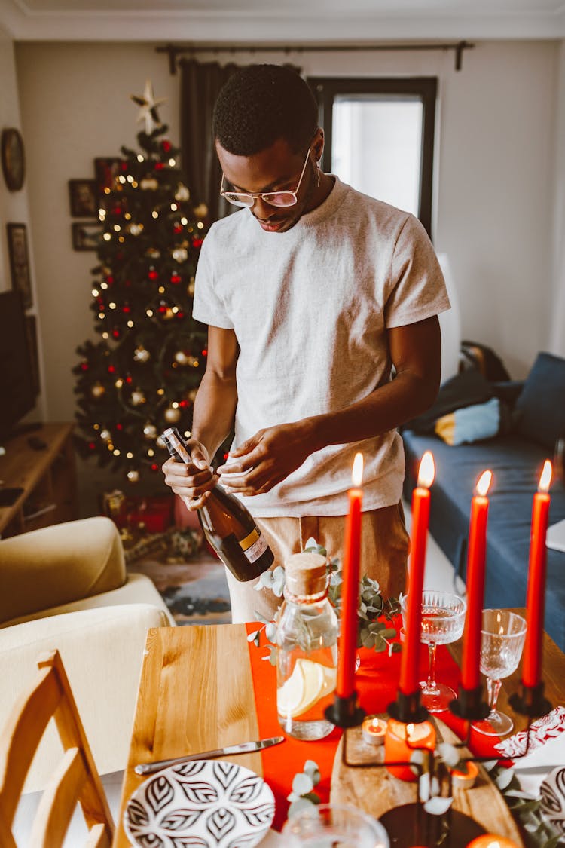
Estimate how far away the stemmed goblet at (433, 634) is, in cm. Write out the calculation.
Endpoints: (433, 591), (433, 712)
Physical size ≈ 17.7 cm
Size in the image = 712 − 591 = 121 px
Focal length ≈ 690 px
Depth = focal length × physical size ÷ size in the image = 690 × 17.7 ÷ 121 = 100.9 cm
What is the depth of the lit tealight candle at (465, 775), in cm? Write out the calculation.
Endpoints: (466, 760), (466, 789)
Physical size ≈ 3.2 cm
Size in the image = 789 − 760 = 29 px
Depth = focal length × physical size ÷ size in the image = 690 × 3.2 ÷ 29 = 76.1 cm
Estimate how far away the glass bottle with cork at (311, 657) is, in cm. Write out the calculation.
Endpoints: (307, 551), (307, 741)
Physical size ≈ 24.4 cm
Size in the image = 741 − 551 = 190 px
Depth = focal length × physical size ÷ size in the image = 690 × 24.4 ÷ 190 = 88.6 cm
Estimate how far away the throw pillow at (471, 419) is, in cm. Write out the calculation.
Endpoints: (434, 432), (500, 411)
Physical size ≈ 35.1 cm
Size in the image = √((500 − 434)² + (432 − 411)²) = 69 px
Depth = focal length × physical size ÷ size in the image = 690 × 35.1 ÷ 69 = 351.0 cm
